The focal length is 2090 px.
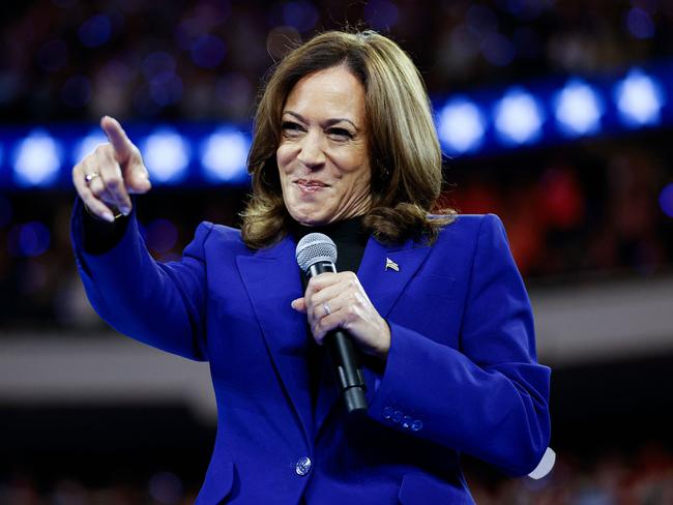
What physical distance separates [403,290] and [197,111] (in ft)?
42.6

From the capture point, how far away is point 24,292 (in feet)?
49.3

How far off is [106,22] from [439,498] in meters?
14.4

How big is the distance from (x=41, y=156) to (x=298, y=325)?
13.3 m

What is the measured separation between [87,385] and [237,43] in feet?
11.6

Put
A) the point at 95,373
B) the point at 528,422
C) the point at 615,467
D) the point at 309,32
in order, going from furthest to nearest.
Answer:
the point at 309,32
the point at 95,373
the point at 615,467
the point at 528,422

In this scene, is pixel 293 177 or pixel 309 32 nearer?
pixel 293 177

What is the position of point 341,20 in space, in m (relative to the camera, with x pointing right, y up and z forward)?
(0.04, 1.90, 17.05)

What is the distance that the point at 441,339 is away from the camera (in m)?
3.49

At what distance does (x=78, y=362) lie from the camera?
14.6 m

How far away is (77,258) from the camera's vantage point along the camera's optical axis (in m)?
3.30

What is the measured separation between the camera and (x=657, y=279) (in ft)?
43.7

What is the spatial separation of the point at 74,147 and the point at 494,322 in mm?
13037

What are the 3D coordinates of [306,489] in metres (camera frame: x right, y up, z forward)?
(-0.05, -0.37, 3.24)

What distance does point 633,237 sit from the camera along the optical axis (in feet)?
44.3

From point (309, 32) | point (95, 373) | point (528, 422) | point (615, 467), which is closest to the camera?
point (528, 422)

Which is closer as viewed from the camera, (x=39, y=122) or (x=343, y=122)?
(x=343, y=122)

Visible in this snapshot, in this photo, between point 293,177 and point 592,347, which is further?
point 592,347

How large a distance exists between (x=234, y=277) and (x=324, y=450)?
468mm

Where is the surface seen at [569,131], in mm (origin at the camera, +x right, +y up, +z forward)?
(1704, 880, 15234)

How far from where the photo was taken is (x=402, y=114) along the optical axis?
3.82 metres

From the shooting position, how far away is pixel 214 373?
3553 millimetres

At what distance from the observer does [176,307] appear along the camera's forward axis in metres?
3.51
